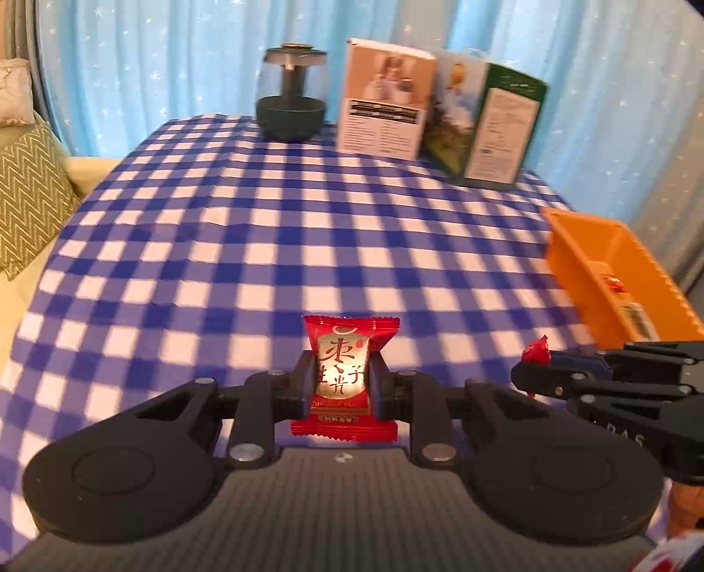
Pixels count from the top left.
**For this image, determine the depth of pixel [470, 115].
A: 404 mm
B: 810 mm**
A: 404 mm

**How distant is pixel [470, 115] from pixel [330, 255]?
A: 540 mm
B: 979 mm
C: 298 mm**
C: 298 mm

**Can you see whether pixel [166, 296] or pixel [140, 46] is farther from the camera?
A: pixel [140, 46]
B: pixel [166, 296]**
A: pixel [140, 46]

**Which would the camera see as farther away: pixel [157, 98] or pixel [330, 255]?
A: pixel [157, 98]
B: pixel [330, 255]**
A: pixel [157, 98]

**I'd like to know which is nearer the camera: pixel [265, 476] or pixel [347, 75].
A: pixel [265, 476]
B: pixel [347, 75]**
A: pixel [265, 476]

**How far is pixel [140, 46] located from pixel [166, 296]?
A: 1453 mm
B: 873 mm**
B: 873 mm

